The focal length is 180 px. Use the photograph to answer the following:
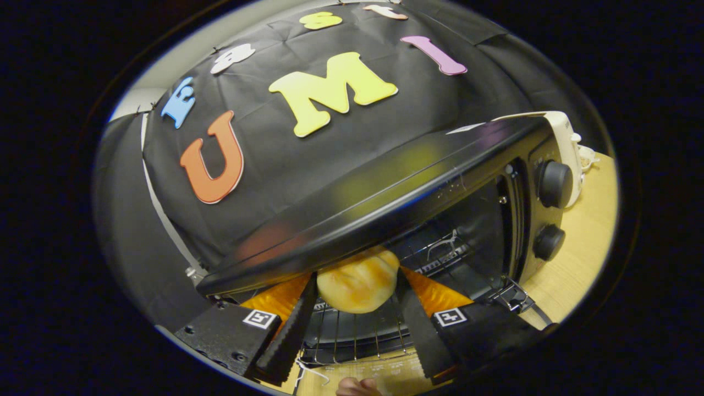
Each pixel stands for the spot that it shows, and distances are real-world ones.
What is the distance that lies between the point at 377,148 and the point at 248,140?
38.9 centimetres

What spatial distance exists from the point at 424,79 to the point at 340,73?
26.9cm

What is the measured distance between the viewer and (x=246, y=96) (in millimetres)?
432

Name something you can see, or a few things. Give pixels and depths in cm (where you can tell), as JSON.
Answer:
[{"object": "open toaster oven", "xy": [385, 192]}, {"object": "white appliance", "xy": [566, 137]}, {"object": "wooden counter", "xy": [583, 248]}, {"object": "wire rack", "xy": [352, 335]}, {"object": "bread roll", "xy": [358, 286], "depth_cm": 11.3}]

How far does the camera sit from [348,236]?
0.068 metres

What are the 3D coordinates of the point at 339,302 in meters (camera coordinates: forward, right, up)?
(0.110, -0.012, -0.079)

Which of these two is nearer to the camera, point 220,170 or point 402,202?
point 402,202

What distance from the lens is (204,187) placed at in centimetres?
45.8

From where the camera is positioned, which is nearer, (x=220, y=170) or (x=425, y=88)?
(x=425, y=88)

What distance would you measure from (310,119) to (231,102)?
1.194 ft

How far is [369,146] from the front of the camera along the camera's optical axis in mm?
445

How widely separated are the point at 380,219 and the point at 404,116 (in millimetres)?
481

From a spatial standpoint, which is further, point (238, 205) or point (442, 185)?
point (238, 205)

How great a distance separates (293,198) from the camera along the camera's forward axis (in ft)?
1.525

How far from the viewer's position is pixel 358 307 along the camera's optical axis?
0.355 feet

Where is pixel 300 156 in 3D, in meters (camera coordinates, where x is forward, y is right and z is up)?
(0.454, -0.152, 0.151)

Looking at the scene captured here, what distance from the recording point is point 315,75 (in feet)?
1.412

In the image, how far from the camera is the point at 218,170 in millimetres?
455
